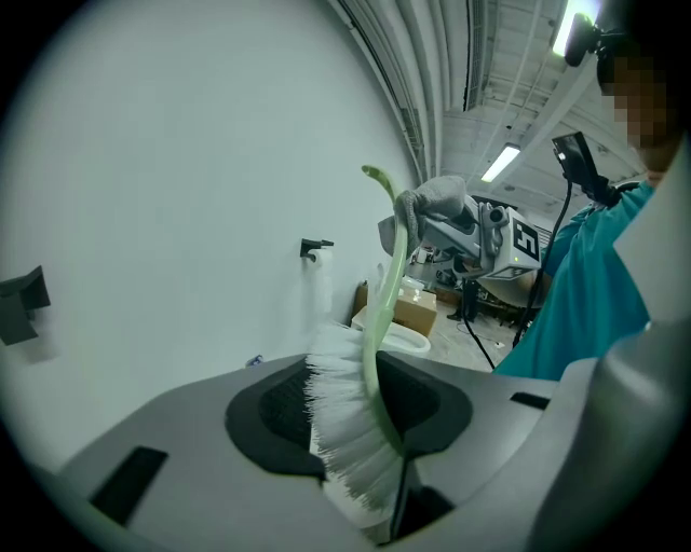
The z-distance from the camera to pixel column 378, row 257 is 201.8cm.
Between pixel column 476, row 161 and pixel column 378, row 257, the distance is 251.4cm.
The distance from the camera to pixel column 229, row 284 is 52.8cm.
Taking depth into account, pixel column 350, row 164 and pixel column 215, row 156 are 85.0cm apart.
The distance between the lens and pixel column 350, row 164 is 98.2cm.
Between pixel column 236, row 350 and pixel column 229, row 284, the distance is 31.7cm.
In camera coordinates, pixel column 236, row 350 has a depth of 60.5cm.
